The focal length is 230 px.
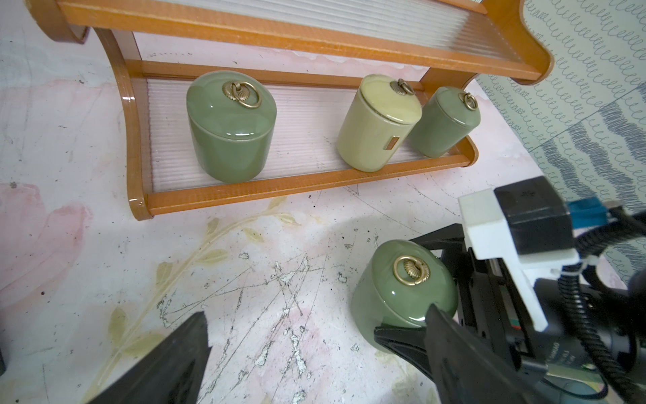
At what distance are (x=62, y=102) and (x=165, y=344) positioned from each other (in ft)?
1.024

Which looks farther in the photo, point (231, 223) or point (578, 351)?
point (231, 223)

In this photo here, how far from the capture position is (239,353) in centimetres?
20.1

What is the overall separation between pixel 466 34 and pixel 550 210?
0.916 ft

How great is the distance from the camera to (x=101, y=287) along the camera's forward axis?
7.47 inches

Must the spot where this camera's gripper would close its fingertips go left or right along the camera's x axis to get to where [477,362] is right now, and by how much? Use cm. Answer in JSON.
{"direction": "right", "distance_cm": 4.7}

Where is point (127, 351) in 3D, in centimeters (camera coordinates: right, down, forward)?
(-15.1, 11.5, 17.8)

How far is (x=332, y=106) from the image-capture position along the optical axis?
37.6cm

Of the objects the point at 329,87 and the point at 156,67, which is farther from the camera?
the point at 329,87

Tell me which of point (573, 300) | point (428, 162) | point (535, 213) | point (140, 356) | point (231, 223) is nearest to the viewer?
point (535, 213)

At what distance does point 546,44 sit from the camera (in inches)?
21.49

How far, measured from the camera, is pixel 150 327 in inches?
7.45

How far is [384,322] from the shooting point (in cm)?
18.8

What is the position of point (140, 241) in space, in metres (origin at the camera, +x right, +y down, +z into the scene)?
(-0.167, 0.040, 0.212)

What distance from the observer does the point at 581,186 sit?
529mm

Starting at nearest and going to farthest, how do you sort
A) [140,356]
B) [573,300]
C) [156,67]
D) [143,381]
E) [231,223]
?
[143,381], [573,300], [140,356], [231,223], [156,67]

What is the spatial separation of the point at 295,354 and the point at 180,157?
23.0cm

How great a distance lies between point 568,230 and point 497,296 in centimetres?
7.2

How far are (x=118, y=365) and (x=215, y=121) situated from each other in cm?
19.1

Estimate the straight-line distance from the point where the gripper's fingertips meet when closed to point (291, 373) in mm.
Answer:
153

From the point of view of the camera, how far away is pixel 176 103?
28.3cm

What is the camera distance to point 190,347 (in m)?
0.082

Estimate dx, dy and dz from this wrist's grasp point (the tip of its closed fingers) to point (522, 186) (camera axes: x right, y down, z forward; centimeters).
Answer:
(11.7, -5.6, 3.5)

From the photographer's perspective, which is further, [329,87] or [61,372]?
[329,87]

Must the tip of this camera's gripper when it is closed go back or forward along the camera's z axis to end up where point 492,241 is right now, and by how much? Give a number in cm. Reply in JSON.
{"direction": "forward", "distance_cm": 3.5}

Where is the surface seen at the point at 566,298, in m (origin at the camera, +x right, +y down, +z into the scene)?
(0.164, 0.064, 0.150)

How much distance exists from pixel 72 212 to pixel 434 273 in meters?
0.324
